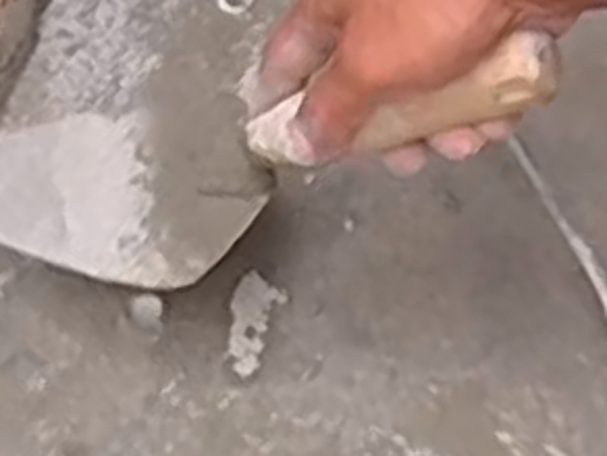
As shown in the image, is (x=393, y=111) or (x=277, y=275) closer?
(x=393, y=111)

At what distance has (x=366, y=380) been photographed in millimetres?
564

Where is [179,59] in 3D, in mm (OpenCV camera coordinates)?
(-66, -90, 683)

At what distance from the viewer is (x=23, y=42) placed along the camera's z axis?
689 millimetres

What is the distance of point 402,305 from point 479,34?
20.5cm

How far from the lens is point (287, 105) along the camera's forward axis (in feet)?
1.574

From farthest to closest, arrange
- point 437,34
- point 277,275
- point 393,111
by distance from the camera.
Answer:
1. point 277,275
2. point 393,111
3. point 437,34

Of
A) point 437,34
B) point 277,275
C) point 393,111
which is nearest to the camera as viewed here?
point 437,34

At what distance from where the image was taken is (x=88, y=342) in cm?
59.9

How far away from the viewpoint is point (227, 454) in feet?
1.825

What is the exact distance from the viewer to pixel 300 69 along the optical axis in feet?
1.544

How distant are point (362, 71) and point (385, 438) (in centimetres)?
19.3

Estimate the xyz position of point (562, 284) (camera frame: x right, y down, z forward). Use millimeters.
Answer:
(118, 26, 576)

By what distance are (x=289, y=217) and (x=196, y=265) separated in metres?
0.098

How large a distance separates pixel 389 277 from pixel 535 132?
106mm

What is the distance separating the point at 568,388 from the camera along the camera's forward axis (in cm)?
54.9

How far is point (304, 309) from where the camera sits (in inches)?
23.13

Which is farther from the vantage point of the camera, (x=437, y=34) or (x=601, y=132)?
(x=601, y=132)

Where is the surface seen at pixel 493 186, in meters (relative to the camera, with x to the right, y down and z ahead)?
(0.092, -0.020, 0.615)

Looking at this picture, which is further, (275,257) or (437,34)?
(275,257)

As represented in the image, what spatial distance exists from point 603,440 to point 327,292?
5.57 inches

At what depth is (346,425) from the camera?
555mm

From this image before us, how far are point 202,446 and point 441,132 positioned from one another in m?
0.194
